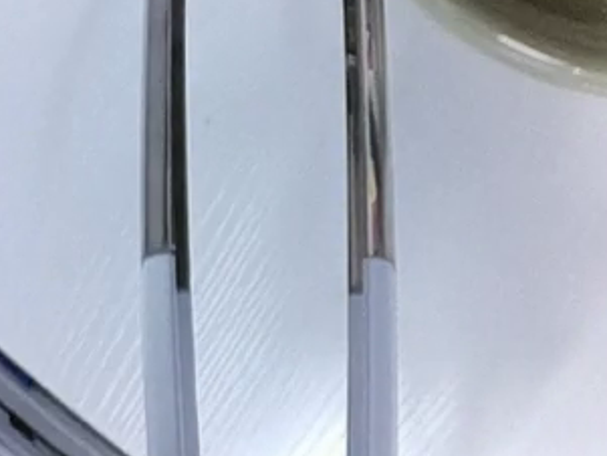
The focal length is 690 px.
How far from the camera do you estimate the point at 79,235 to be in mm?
209

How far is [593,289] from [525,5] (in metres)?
0.078

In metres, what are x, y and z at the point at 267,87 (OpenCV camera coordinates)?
(-0.010, -0.039, 0.192)

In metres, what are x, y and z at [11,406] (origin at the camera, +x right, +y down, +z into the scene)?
(-0.101, 0.063, 0.221)

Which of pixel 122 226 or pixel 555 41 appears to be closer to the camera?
pixel 555 41

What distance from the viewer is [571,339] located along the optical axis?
18.0 cm

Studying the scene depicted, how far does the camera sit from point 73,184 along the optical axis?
0.683ft

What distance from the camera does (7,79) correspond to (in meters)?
0.211

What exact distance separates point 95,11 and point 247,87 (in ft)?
0.185

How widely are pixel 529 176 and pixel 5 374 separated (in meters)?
0.180

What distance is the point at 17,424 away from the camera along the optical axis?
0.724 feet

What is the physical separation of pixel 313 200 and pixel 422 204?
1.19 inches

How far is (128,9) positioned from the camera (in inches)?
7.85

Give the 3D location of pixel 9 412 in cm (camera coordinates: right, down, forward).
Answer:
(-10.1, 6.5, 22.1)

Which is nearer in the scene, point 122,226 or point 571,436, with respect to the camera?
point 571,436

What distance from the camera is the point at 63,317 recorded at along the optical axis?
0.213m

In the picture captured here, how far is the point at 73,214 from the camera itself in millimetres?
209

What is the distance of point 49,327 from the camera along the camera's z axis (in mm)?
215

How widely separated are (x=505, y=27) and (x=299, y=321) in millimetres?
98

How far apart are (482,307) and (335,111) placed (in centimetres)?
6.7
